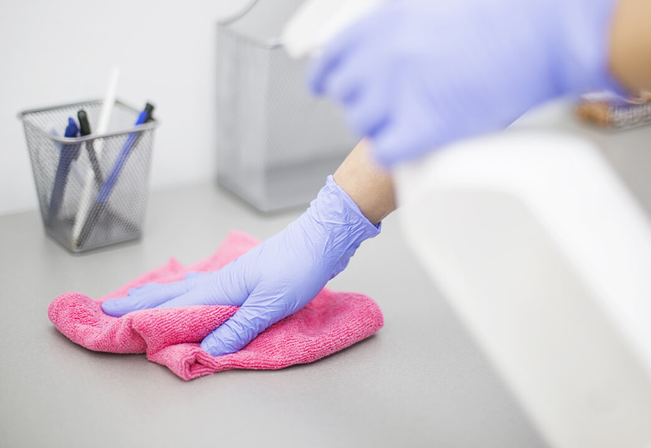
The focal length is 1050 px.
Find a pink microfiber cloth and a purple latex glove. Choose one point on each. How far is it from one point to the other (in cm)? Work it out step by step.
Pink microfiber cloth: at (198, 322), depth ≈ 77.1 cm
Purple latex glove: at (267, 274), depth ≈ 77.6 cm
Gap across the image ≈ 6.2 cm
Depth gap = 77.6 - 77.1 = 0.5 cm
Straight-line distance = √(gap across the image² + depth gap²) = √(6.2² + 0.5²) = 6.2 cm
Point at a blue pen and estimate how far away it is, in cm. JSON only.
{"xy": [113, 177], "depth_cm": 93.0}
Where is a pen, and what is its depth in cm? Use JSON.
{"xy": [98, 152], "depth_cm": 91.8}
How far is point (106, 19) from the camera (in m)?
1.012
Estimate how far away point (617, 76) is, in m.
0.565
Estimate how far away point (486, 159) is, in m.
0.541
